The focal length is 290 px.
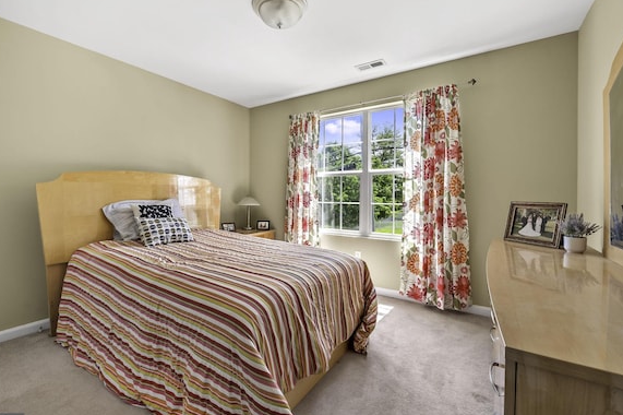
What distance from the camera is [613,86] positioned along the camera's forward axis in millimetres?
1653

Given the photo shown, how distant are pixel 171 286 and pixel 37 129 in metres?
2.19

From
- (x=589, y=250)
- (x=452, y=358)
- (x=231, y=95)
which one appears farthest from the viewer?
(x=231, y=95)

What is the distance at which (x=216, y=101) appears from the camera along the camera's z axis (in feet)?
13.2

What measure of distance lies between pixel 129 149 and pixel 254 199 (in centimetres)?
184

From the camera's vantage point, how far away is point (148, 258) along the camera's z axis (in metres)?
1.99

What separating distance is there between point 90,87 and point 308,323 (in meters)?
3.07

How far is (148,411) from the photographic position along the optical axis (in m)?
1.54

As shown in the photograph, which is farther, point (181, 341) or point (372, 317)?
point (372, 317)

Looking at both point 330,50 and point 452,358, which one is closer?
point 452,358

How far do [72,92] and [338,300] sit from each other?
307cm

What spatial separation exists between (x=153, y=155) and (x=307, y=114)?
6.58 ft

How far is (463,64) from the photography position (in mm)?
3017

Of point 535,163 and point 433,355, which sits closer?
point 433,355

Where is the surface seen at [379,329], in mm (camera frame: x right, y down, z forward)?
(600, 1090, 2651)

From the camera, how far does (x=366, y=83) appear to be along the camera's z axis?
3.58 meters

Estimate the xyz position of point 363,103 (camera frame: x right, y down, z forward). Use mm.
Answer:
(622, -1259, 3529)

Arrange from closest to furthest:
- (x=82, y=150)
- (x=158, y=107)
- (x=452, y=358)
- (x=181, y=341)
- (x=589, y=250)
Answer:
(x=181, y=341) < (x=589, y=250) < (x=452, y=358) < (x=82, y=150) < (x=158, y=107)

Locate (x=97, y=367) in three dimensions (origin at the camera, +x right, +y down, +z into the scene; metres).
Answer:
(-1.39, 1.03, 1.82)

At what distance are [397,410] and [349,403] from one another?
0.86ft

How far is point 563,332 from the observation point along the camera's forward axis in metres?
0.72

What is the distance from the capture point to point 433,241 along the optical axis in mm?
3085

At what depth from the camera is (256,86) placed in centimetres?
371
